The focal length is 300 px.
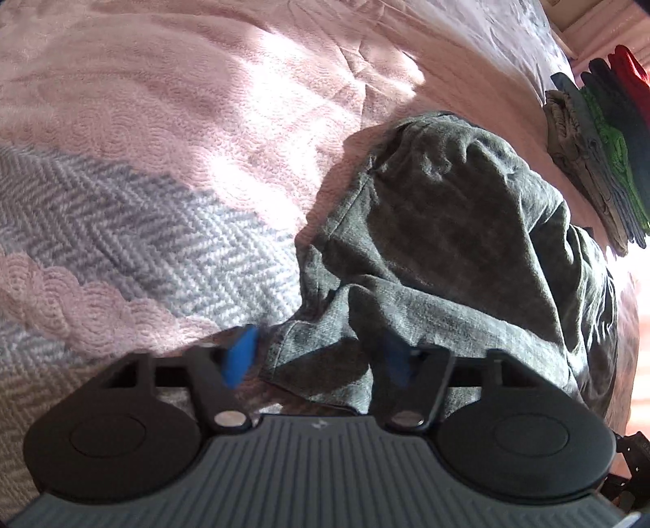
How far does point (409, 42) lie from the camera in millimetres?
278

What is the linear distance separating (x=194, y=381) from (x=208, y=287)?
0.069 metres

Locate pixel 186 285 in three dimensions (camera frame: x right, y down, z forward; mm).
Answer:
(-62, 13, 132)

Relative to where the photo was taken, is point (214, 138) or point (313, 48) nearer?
point (214, 138)

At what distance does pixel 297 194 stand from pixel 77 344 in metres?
0.148

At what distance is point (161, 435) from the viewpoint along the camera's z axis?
0.164 feet

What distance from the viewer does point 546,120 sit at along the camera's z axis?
1.260 ft

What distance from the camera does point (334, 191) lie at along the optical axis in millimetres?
193

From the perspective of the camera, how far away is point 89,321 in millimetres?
107

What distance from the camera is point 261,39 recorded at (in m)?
0.198

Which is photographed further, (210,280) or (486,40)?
(486,40)

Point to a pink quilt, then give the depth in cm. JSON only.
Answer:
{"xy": [170, 93], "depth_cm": 15.1}

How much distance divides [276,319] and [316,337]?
0.025 meters

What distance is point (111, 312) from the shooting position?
11.3cm

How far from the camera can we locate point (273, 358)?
0.128 metres

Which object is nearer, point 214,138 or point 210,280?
point 210,280

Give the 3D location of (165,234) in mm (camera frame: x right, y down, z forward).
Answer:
(-74, -12, 133)

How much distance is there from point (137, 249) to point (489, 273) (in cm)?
20.4
